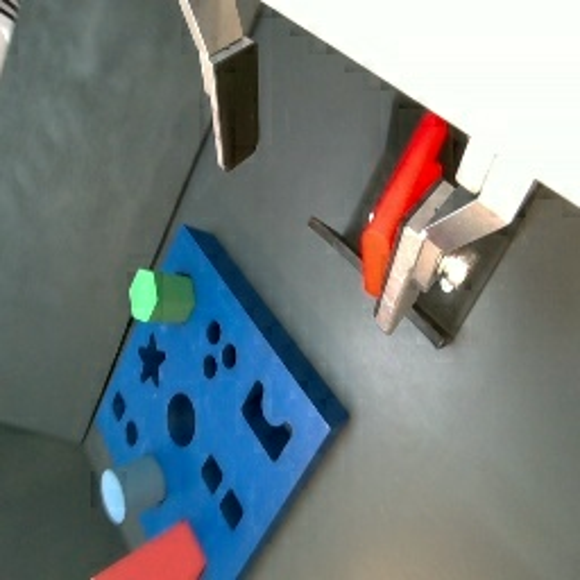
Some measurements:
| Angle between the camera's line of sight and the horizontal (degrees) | 61 |
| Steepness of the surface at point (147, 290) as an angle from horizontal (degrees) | 0 |
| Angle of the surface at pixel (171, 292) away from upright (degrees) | 1 |
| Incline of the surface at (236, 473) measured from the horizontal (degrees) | 0 |
